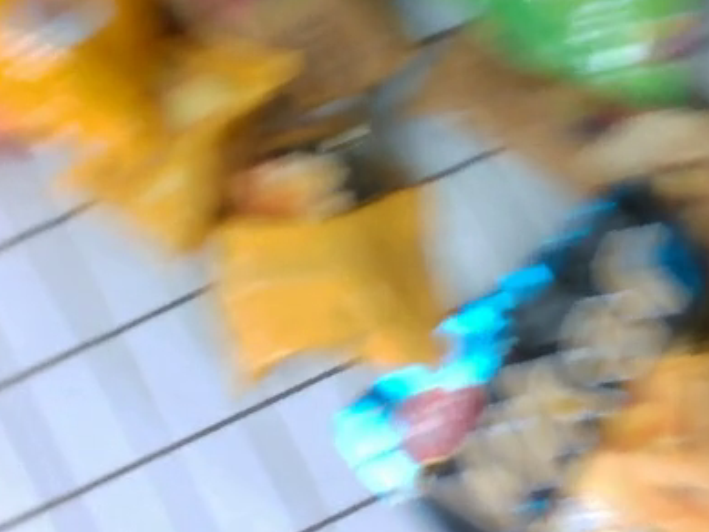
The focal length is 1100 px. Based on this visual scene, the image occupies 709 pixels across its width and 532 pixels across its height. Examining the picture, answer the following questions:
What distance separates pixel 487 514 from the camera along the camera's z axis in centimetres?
39.7

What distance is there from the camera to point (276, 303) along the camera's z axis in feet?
1.330

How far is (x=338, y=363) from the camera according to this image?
16.62 inches

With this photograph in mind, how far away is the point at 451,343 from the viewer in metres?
0.406

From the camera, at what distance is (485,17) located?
14.80 inches

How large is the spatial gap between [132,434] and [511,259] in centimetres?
16.0

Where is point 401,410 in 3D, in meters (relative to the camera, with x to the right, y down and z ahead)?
(0.017, 0.053, 0.408)

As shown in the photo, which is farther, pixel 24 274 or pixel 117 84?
pixel 24 274

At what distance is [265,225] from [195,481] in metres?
0.103

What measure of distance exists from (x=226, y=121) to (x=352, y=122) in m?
0.049

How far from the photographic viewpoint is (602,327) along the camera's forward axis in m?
0.384

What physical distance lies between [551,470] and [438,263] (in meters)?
0.089

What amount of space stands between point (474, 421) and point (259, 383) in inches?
3.34

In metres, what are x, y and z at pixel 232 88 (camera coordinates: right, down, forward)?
(-0.044, -0.064, 0.394)

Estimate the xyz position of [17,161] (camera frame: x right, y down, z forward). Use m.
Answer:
(-0.132, -0.041, 0.437)

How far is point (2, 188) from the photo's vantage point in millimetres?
437

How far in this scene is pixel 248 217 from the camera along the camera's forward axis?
40.7 cm

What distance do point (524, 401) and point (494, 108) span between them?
0.108m

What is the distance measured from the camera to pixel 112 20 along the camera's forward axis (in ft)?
1.238
